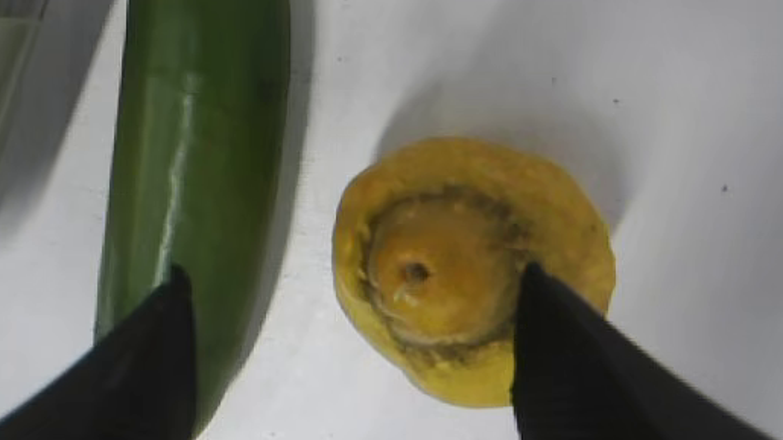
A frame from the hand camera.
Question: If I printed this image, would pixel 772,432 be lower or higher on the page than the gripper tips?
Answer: lower

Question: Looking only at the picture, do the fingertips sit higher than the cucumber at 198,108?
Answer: no

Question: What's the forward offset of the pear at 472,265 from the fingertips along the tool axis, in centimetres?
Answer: 2.2 centimetres

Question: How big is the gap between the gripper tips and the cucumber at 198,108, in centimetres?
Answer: 9.3 centimetres

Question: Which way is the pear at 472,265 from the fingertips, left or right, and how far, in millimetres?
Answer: right 23 millimetres

